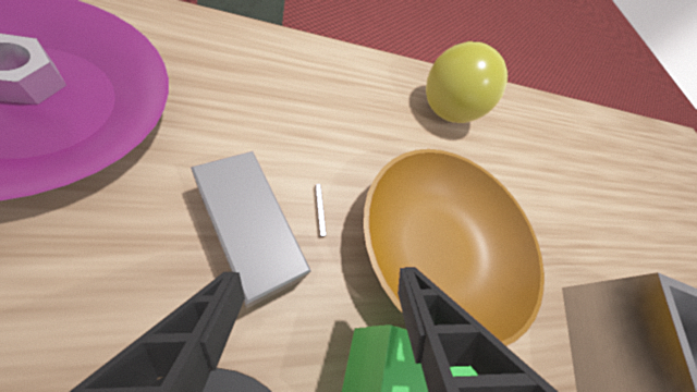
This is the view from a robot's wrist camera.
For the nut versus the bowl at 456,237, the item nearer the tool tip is the bowl.
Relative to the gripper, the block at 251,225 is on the left.
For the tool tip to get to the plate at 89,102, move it 140 mm left, 67 mm up and 84 mm forward.
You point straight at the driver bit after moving 5 mm left and 1 mm up.
